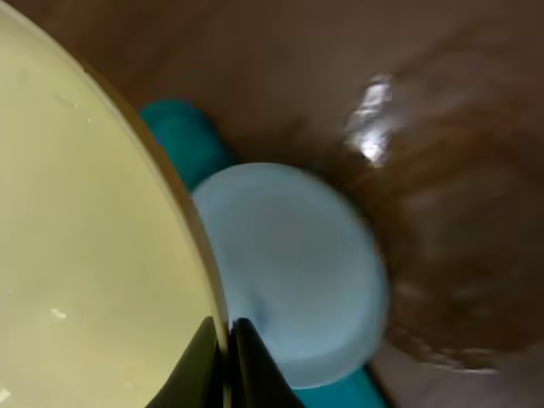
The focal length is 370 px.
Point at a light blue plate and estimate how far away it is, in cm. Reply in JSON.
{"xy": [303, 266], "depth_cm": 31.2}
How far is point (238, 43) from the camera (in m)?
0.325
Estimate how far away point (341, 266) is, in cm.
29.8
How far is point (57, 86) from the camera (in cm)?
8.8
